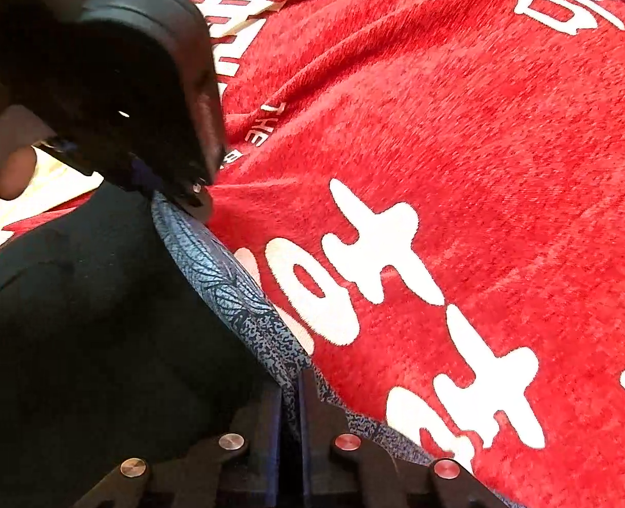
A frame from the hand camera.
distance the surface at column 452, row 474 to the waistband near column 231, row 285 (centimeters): 11.2
